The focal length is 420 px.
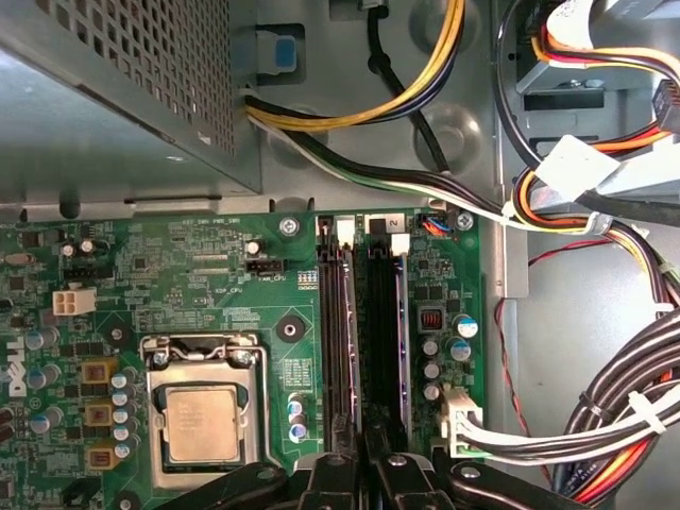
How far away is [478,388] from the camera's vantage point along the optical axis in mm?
173

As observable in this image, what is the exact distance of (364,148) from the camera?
0.613 feet

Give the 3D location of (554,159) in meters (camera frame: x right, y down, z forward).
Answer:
(0.054, -0.025, 0.104)

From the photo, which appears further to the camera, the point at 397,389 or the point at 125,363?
the point at 125,363

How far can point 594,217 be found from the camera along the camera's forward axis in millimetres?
140

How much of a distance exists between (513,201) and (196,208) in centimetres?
13.0

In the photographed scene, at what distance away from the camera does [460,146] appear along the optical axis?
185mm

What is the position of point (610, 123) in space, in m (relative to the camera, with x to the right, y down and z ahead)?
(0.116, -0.058, 0.177)

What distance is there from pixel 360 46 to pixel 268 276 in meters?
0.109

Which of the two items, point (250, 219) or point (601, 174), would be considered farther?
point (250, 219)

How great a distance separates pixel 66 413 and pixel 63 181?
0.107m

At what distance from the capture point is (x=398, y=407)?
6.20 inches

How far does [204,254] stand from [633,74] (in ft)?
0.613

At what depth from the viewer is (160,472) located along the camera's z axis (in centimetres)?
17.8

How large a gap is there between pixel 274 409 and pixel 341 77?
0.148 meters

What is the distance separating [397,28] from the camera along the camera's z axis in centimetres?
18.5

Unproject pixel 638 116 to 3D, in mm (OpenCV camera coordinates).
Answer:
(127, -62, 177)

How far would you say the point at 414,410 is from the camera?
6.75 inches

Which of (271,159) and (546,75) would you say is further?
(271,159)

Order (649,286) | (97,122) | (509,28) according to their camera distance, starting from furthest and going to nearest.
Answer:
(509,28) > (649,286) > (97,122)

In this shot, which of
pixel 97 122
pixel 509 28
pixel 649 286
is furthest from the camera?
pixel 509 28

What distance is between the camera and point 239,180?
15.3cm

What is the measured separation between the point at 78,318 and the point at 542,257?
20.6cm
